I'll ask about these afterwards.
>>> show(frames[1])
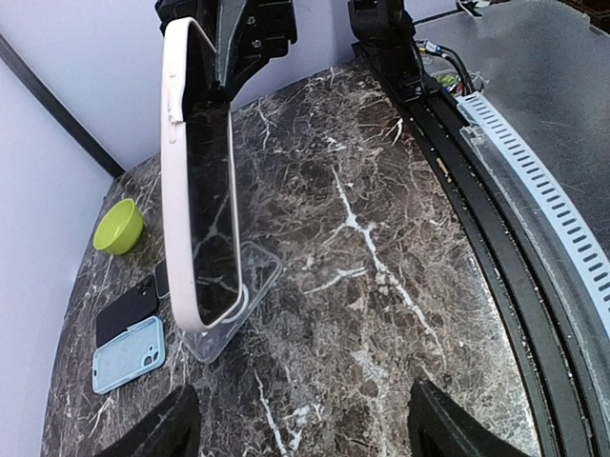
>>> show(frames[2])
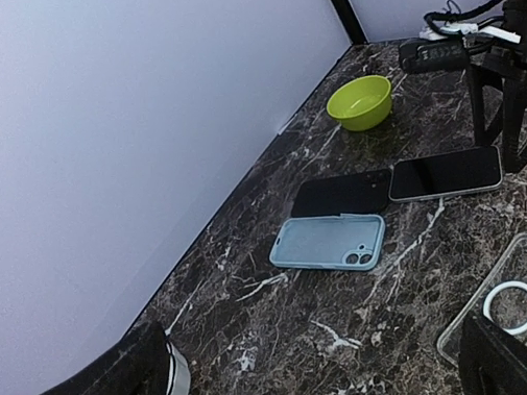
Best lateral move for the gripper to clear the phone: left.
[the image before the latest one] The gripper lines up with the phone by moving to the left.
